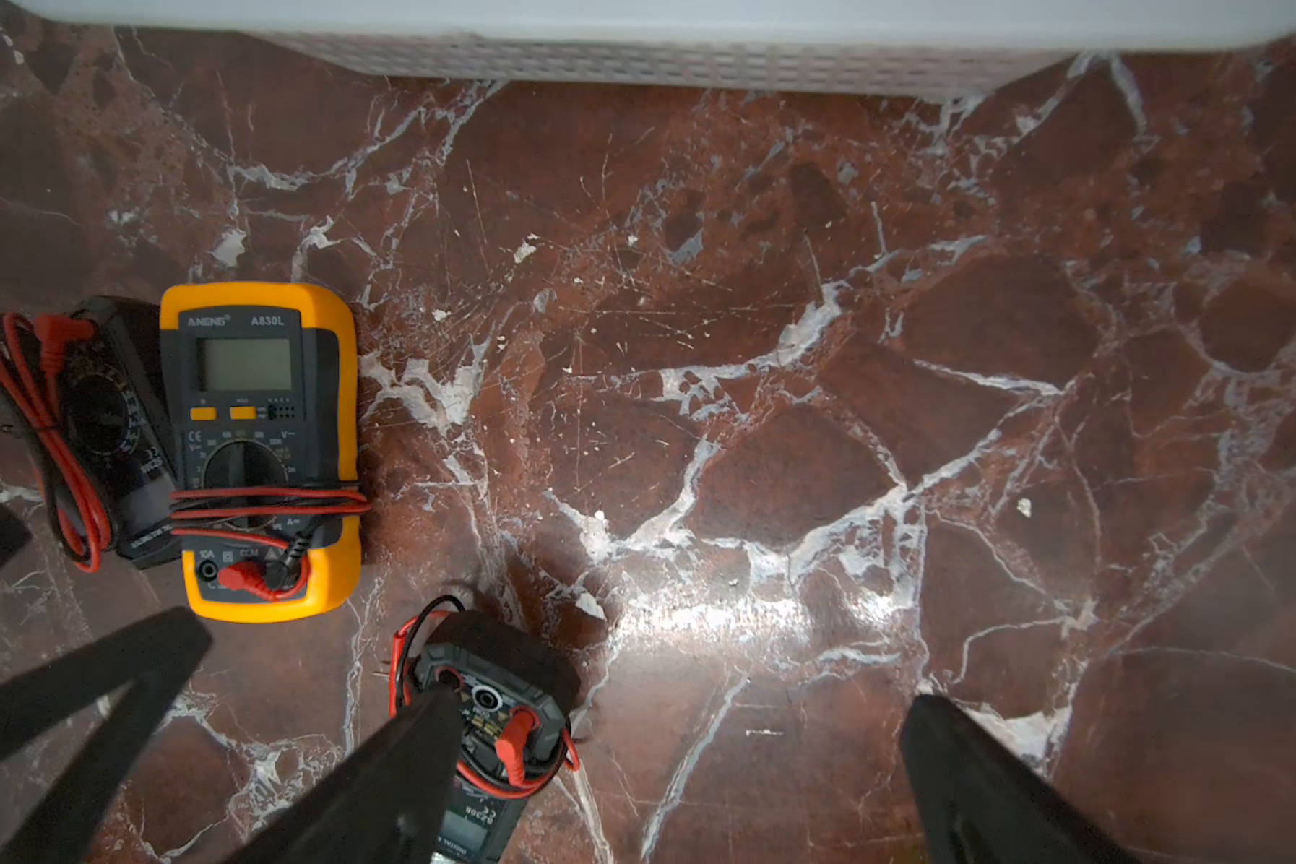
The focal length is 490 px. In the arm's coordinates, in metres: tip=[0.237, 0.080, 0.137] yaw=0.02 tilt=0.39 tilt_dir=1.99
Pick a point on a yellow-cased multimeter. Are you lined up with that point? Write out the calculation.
Yellow-cased multimeter: at (257, 344)
Spot straight below the gripper: (725, 520)
Error right in the picture ≈ -0.204 m
Error up in the picture ≈ 0.074 m
Picture right, in the arm's axes = (cos(yaw), sin(yaw)) = (cos(0.02), sin(0.02)) = (1.000, 0.020)
Picture up, in the arm's axes = (-sin(yaw), cos(yaw)) = (-0.020, 1.000)
Move = error right * picture right + error up * picture up = -0.204 * (1.000, 0.020) + 0.074 * (-0.020, 1.000) = (-0.205, 0.070) m
New position = tip + move = (0.237, 0.080) + (-0.205, 0.070) = (0.032, 0.150) m
Length of the move = sqrt((-0.205)^2 + 0.070^2) = 0.217 m
Lined up (within 0.02 m)? 0.217 >= 0.02, so no
